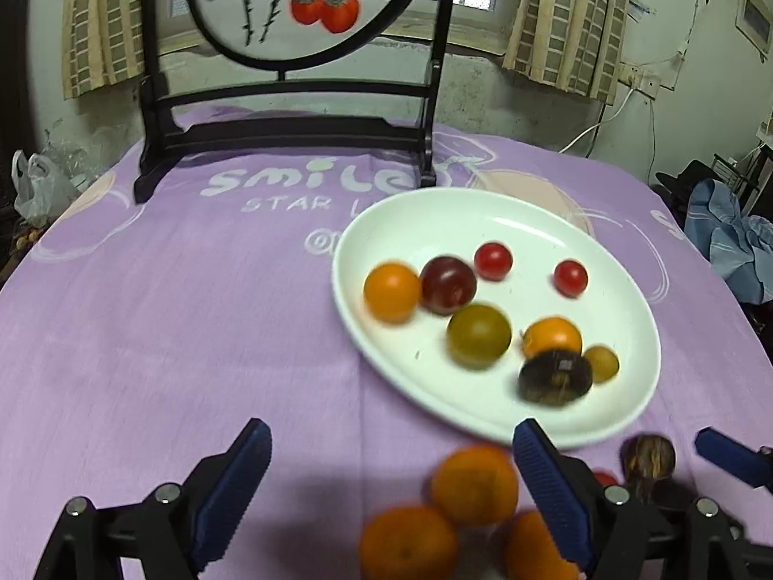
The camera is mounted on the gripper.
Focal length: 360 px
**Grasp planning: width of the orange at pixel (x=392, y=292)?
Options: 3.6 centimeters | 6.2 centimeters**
3.6 centimeters

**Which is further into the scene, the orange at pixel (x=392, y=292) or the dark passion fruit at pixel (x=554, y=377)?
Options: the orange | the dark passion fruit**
the orange

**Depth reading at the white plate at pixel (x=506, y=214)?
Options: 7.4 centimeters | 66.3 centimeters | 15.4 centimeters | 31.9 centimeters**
31.9 centimeters

